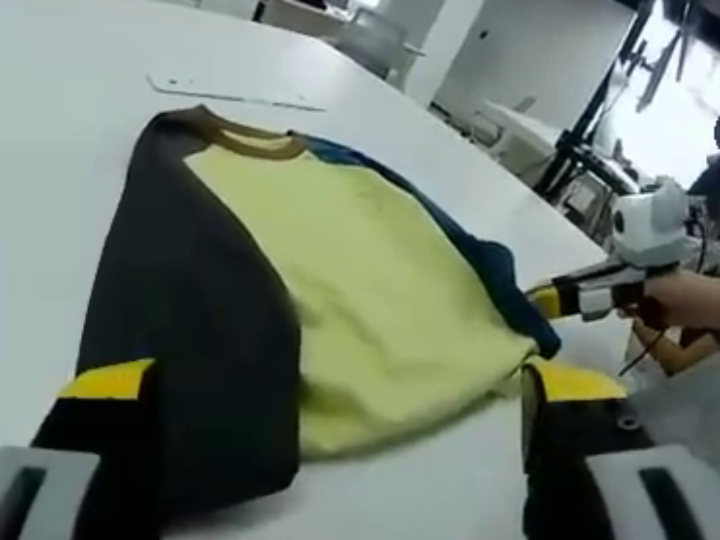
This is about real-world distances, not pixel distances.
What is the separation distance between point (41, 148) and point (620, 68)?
46.35 inches

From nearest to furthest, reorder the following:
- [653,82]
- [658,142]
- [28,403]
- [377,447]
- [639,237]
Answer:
[28,403], [377,447], [639,237], [653,82], [658,142]

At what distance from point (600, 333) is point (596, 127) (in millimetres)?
619

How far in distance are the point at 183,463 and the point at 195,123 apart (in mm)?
325

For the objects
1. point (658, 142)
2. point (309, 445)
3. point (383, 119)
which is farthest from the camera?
point (658, 142)

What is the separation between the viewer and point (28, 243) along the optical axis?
18.8cm

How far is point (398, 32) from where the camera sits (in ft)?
8.769

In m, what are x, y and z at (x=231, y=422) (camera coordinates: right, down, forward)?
(-0.054, 0.068, 0.164)

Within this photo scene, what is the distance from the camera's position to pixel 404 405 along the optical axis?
0.747 feet

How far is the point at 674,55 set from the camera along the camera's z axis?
1.110 meters

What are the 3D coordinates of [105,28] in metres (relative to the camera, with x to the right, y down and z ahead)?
(-0.428, -0.386, 0.497)

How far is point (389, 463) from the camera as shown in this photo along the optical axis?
0.212 metres

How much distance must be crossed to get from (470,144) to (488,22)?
15.350ft

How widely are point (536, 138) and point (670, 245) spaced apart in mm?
2010

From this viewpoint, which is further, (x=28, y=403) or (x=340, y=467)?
(x=340, y=467)

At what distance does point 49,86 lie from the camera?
308 mm

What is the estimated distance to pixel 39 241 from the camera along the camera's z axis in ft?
0.638

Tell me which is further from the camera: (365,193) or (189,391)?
(365,193)

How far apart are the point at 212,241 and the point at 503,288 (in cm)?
24.1

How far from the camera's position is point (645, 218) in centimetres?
31.0

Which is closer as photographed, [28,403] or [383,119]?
[28,403]

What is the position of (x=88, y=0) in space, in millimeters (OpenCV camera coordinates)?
(-566, -529, 568)

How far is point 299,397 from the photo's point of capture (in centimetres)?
20.5
